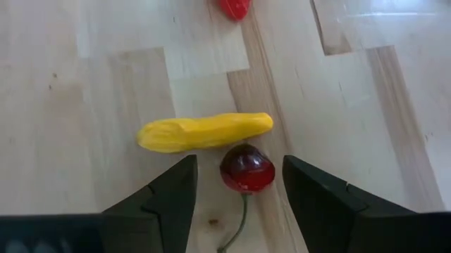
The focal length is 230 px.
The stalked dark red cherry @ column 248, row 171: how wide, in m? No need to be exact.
roughly 0.02 m

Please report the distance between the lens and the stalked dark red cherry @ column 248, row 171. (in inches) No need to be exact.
It's about 4 in away.

